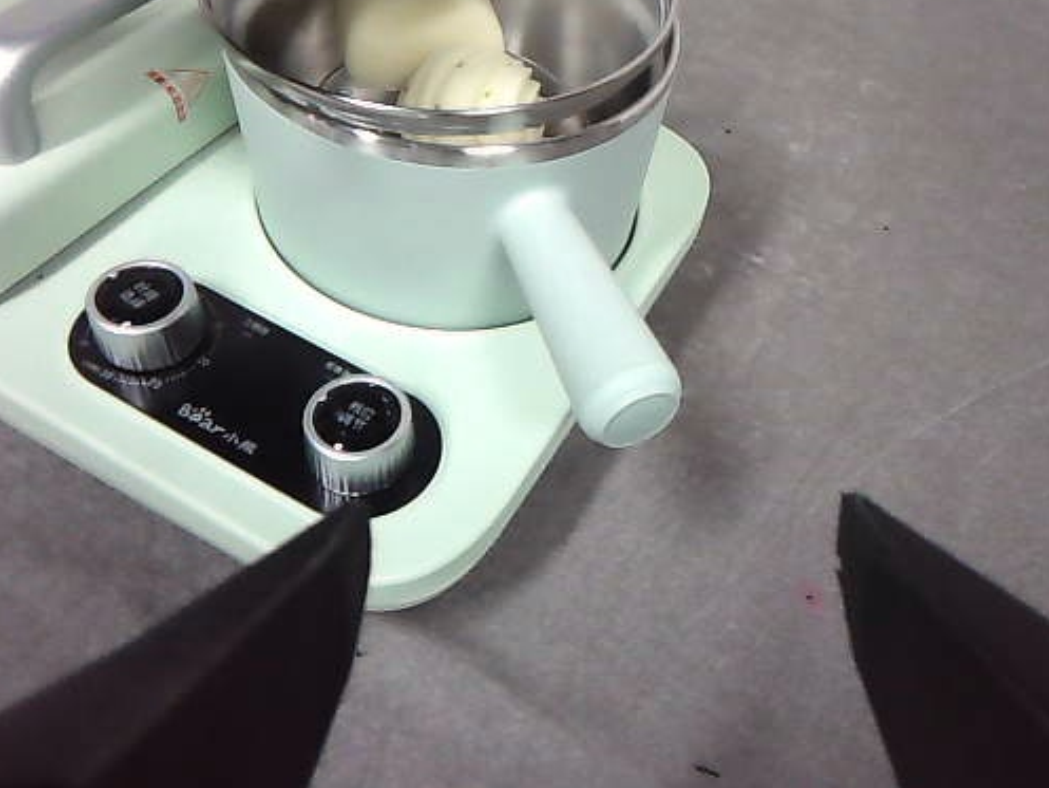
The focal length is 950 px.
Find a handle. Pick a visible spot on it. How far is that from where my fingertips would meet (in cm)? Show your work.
Where the fingertips would meet: pixel (611, 529), depth ~ 12.3 cm
Handle: pixel (621, 383), depth ~ 26.0 cm
Forward = object depth - fingertip depth = 26.0 - 12.3 = 13.7 cm
Right of the fingertips ~ 0.4 cm
Down from the fingertips ~ -0.7 cm
Distance = sqrt(forward**2 + right**2 + down**2) = sqrt(13.7**2 + 0.4**2 + (-0.7)**2) = 13.7 cm
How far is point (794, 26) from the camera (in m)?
0.619
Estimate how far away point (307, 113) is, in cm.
28.6
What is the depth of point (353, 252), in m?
0.323
